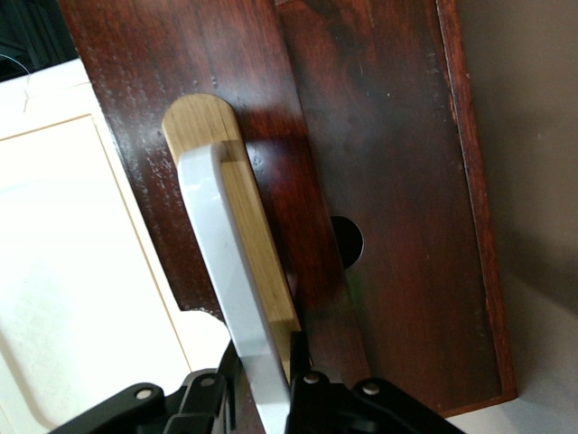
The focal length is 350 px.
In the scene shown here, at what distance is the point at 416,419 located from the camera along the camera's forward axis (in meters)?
0.094

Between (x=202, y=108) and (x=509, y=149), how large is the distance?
0.177 m

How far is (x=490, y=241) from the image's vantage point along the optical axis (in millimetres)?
250

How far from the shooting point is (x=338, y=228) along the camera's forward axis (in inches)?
9.76

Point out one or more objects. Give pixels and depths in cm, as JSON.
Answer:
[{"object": "handle", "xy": [231, 271], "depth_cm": 11.4}, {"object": "pale wood strip", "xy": [244, 217], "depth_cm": 12.9}]

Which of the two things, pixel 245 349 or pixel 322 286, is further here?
pixel 322 286

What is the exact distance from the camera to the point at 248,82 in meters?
0.131

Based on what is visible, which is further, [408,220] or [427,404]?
[427,404]

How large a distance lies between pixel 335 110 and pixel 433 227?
106 millimetres

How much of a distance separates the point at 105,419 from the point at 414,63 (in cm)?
23.9

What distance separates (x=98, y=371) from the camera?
0.282m

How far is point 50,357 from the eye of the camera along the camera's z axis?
0.279 meters

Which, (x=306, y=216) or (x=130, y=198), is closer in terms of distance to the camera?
(x=306, y=216)

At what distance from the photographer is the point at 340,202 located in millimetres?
244

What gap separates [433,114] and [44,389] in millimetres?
366

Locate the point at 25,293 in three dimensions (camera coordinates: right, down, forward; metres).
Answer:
(-0.203, 0.054, 0.266)

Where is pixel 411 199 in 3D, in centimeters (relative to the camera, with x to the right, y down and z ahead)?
(8.3, -1.6, 24.3)

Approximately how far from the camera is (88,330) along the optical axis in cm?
27.4
